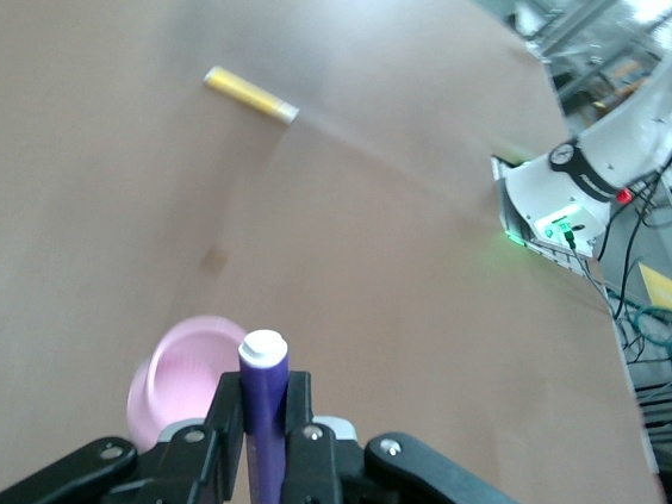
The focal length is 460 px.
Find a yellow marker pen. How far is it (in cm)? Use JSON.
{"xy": [221, 79], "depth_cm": 62.7}
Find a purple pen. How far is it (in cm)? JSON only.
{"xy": [262, 350], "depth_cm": 14.2}
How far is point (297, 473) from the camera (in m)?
0.095
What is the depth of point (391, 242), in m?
0.645
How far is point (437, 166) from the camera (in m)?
0.792
